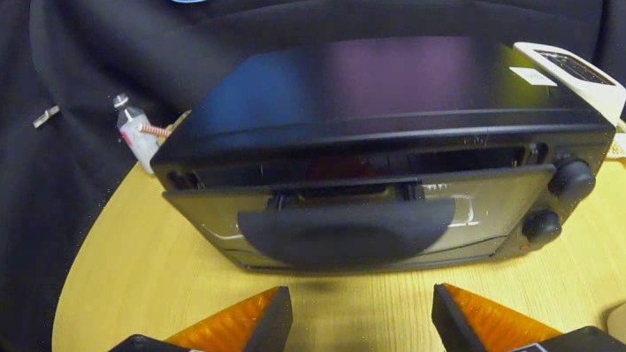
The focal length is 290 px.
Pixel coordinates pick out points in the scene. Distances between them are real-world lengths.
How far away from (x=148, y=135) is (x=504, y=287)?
23.54 inches

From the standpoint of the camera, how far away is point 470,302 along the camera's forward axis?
4.31 inches

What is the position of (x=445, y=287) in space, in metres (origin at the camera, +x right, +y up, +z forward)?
(0.067, -0.068, 0.130)

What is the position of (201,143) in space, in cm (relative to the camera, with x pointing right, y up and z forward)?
(-7.2, 2.3, 17.5)

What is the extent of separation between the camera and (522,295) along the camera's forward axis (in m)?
0.202

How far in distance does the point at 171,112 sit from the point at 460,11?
0.872m

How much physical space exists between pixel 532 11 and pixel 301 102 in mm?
856

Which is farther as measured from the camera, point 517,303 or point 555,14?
point 555,14

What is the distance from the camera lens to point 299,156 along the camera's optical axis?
155 millimetres

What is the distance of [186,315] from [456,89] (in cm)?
36.4

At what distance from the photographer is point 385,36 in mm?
647

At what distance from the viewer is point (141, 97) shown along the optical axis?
2.400 feet

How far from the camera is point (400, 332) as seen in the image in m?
0.215

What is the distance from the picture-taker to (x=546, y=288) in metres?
0.196

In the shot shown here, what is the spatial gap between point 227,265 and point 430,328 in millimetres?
234

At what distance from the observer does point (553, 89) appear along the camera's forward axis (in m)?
0.149

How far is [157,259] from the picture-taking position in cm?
35.1

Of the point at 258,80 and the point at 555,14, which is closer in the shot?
the point at 258,80

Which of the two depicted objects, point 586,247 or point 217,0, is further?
point 217,0

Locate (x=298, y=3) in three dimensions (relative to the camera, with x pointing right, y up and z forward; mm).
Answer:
(-54, 484, 597)

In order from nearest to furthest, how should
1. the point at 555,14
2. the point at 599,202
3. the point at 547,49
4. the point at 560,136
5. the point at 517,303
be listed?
the point at 560,136, the point at 517,303, the point at 599,202, the point at 547,49, the point at 555,14

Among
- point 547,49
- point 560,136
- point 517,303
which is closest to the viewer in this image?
point 560,136

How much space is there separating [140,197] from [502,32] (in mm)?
995
